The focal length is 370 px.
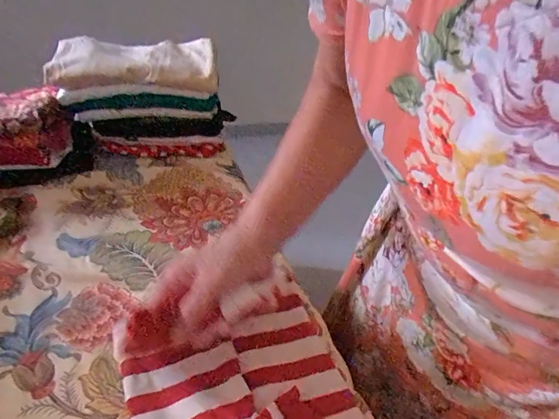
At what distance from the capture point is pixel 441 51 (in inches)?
7.69

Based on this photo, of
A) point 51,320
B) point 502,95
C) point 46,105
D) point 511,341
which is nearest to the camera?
point 502,95

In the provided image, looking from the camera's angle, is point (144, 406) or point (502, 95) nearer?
point (502, 95)

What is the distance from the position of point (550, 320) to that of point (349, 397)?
23.0cm

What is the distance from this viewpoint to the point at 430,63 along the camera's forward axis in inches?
8.02

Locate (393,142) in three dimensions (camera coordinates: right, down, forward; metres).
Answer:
(0.080, -0.047, 0.257)

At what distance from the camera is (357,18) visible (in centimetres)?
24.9

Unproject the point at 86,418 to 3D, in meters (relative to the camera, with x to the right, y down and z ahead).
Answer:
(-0.194, 0.210, 0.367)

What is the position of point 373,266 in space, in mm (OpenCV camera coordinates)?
(138, 84, 538)

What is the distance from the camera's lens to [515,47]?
16.3 centimetres

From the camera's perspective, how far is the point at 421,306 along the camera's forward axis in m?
0.460

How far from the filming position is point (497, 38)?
16.8cm

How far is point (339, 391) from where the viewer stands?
418mm

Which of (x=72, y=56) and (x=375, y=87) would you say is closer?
(x=375, y=87)

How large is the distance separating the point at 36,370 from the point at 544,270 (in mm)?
473

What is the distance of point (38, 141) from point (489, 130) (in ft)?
1.923

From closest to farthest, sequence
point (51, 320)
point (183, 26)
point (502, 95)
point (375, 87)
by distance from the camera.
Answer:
1. point (502, 95)
2. point (375, 87)
3. point (51, 320)
4. point (183, 26)

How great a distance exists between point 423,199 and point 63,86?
1.872 ft

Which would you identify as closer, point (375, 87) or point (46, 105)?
point (375, 87)

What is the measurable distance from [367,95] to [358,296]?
385mm

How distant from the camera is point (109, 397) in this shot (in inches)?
15.15

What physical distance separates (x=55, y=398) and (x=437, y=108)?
44.4 centimetres

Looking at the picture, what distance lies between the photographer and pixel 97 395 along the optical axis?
1.265 feet
